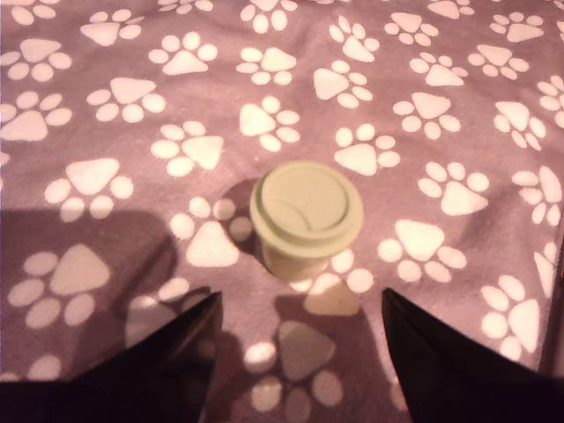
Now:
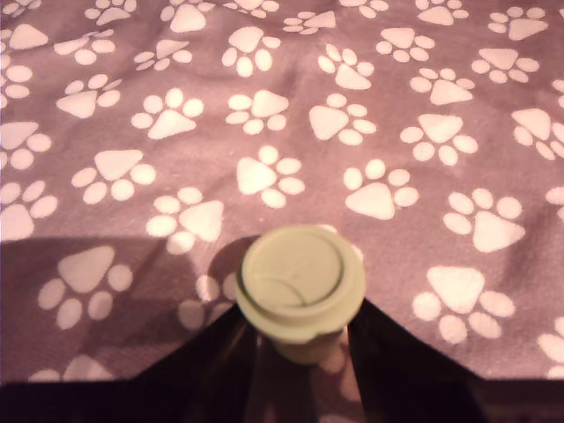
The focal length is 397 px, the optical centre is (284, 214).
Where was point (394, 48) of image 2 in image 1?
[401, 30]
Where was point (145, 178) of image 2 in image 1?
[155, 107]
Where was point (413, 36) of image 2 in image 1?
[420, 23]
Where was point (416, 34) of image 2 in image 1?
[423, 22]
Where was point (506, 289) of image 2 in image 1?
[462, 247]
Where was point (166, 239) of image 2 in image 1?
[168, 161]
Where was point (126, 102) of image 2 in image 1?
[146, 38]
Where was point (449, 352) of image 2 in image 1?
[403, 287]
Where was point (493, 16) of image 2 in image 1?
[496, 17]
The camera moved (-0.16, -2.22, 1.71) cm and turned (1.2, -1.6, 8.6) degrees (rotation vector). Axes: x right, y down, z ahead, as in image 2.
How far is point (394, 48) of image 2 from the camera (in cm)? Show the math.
Match in image 1: (401, 30)
Lens distortion: small
With the camera's turn undone = (401, 30) rotated by (-1.2, 1.6, -8.6) degrees = (384, 22)
Shift in y = 22 − 48 = -26 px
Pixels from centre = 22 − 214 = -192 px
Depth = (focal length × move down − pixels from centre × move ahead) ÷ shift = (397 × (-2.22) − (-192) × 1.71) ÷ (-26) = (-881.34 − (-328.32)) ÷ (-26) = -553.02 ÷ (-26) = 21.3 cm
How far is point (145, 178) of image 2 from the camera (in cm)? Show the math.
Match in image 1: (155, 107)
Lens distortion: small
With the camera's turn undone = (155, 107) rotated by (-1.2, 1.6, -8.6) degrees = (154, 136)
Shift in y = 136 − 178 = -42 px
Pixels from centre = 136 − 214 = -78 px
Depth = (focal length × move down − pixels from centre × move ahead) ÷ shift = (397 × (-2.22) − (-78) × 1.71) ÷ (-42) = (-881.34 − (-133.38)) ÷ (-42) = -747.96 ÷ (-42) = 17.8 cm
